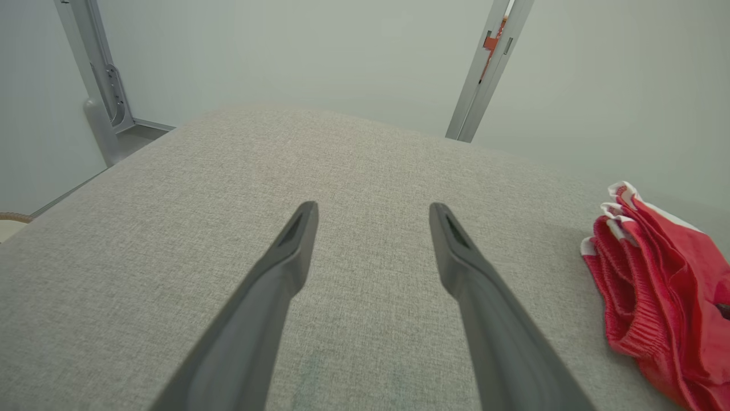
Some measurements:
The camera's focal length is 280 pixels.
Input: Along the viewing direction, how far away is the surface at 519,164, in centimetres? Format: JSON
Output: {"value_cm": 38.8}
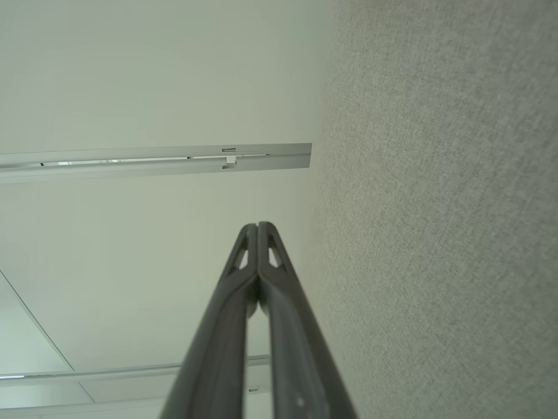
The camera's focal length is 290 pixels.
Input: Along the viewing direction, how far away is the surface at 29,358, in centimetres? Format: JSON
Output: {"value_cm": 104.4}
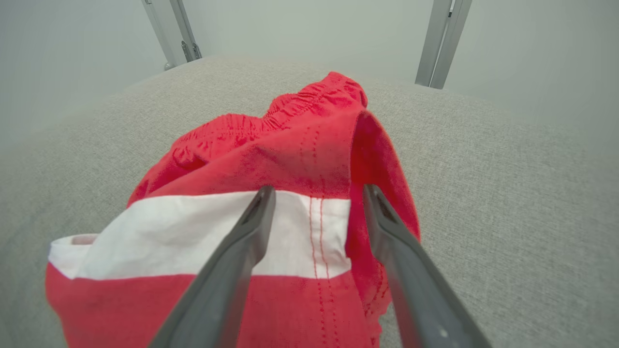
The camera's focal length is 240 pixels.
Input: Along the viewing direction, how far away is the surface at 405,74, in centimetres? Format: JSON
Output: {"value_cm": 63.0}
